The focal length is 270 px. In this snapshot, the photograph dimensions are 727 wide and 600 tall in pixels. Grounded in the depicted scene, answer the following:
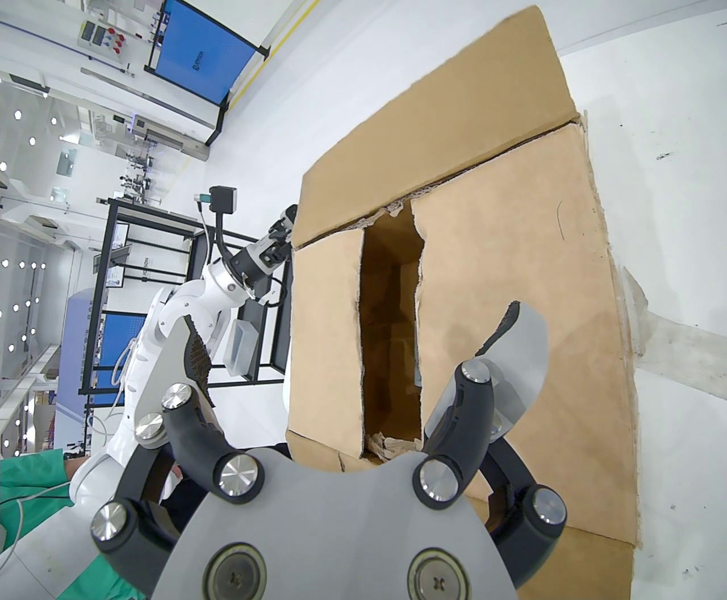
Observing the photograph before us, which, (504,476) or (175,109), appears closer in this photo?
(504,476)

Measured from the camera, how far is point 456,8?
1186mm

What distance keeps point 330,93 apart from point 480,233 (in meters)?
2.294

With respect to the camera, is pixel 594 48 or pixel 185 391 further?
pixel 594 48

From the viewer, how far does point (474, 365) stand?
0.083m

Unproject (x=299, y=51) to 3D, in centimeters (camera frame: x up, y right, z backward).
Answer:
(225.9, -42.1, -245.0)

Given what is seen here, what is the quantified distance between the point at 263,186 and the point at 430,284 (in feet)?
8.982

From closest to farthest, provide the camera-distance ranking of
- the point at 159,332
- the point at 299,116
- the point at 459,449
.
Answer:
the point at 459,449 < the point at 159,332 < the point at 299,116

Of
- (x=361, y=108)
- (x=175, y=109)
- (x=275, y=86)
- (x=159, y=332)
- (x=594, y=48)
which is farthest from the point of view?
(x=175, y=109)

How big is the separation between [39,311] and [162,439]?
6.159 metres

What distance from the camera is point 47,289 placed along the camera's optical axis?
161.60 inches

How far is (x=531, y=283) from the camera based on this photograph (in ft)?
0.537

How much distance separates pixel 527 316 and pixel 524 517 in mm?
58

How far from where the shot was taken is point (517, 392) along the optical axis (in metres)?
0.081

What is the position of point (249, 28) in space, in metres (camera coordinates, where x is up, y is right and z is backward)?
(2.707, -0.965, -2.630)

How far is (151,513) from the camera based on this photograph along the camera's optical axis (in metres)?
0.067

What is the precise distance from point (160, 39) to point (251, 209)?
7.509 feet

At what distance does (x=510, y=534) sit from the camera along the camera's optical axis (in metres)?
0.061

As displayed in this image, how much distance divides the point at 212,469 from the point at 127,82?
4949 millimetres

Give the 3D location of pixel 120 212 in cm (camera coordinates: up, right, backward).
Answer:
(34.5, -96.1, -115.3)

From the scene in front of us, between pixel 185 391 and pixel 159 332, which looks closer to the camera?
pixel 185 391

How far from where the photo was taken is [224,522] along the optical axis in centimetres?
5.2

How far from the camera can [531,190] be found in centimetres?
16.8
